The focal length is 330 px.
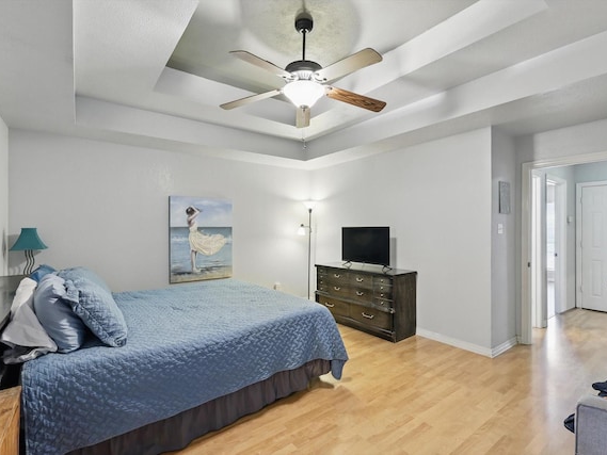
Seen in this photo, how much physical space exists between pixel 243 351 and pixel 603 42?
10.7 ft

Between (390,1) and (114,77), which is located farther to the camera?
(114,77)

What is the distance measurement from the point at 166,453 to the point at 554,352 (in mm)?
3812

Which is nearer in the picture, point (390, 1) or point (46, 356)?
point (46, 356)

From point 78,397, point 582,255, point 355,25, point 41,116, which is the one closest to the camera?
point 78,397

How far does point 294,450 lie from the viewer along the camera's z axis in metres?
2.03

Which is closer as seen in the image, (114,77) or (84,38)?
(84,38)

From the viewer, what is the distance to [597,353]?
343cm

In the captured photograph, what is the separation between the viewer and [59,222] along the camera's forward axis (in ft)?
11.8

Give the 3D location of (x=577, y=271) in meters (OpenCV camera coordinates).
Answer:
(4.36, 0.70, 5.16)

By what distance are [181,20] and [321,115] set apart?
2.10 meters

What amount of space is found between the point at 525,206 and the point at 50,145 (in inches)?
208

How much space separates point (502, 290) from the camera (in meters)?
3.59

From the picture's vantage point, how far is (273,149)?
15.4 feet

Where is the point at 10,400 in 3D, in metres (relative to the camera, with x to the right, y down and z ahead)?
(-1.30, 0.77, 1.50)

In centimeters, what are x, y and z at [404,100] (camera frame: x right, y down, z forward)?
(104, -130, 336)

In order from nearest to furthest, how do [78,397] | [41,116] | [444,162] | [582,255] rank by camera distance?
[78,397] → [41,116] → [444,162] → [582,255]

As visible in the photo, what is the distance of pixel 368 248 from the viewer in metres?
4.35

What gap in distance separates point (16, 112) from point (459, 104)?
3935mm

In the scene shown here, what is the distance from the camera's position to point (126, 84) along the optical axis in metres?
2.98

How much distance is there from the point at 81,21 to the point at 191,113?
1.64 m

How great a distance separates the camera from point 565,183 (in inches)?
198

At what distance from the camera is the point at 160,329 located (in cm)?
227
